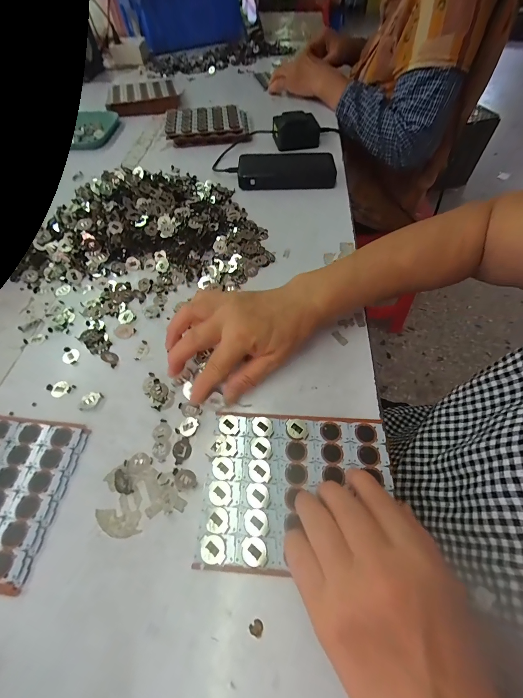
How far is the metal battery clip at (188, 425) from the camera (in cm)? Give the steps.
Endpoints: (196, 417), (184, 437)
Physical size ≈ 2.0 cm
Size in the image = √((196 − 184)² + (437 − 417)²) = 23 px
Focal length ≈ 290 px
Distance from the camera = focal length × physical size ÷ size in the image = 290 × 2.0 ÷ 23 = 25.2 cm
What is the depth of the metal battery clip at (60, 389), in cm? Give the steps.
Endpoints: (47, 390), (74, 385)
Physical size ≈ 2.8 cm
Size in the image = √((74 − 47)² + (390 − 385)²) = 27 px
Distance from the camera = focal length × physical size ÷ size in the image = 290 × 2.8 ÷ 27 = 30.1 cm
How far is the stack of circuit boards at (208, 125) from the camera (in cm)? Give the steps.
Endpoints: (164, 129), (249, 122)
Physical size ≈ 16.4 cm
Size in the image = √((249 − 164)² + (129 − 122)²) = 85 px
Distance from the camera = focal length × physical size ÷ size in the image = 290 × 16.4 ÷ 85 = 56.0 cm
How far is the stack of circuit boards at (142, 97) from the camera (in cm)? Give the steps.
Endpoints: (106, 100), (180, 94)
Physical size ≈ 16.1 cm
Size in the image = √((180 − 106)² + (100 − 94)²) = 74 px
Distance from the camera = focal length × physical size ÷ size in the image = 290 × 16.1 ÷ 74 = 63.1 cm
